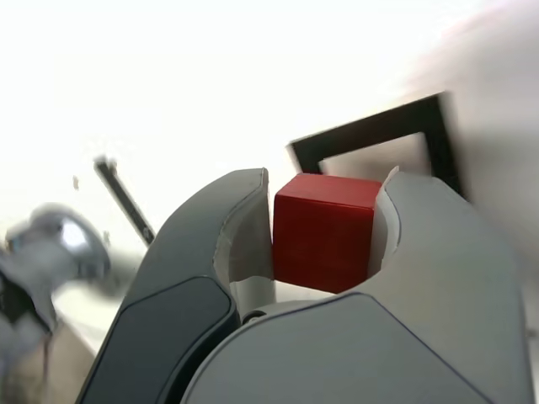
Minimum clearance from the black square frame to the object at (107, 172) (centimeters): 17
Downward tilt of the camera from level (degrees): 53
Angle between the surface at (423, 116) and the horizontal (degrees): 0
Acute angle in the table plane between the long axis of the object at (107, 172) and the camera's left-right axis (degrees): 64
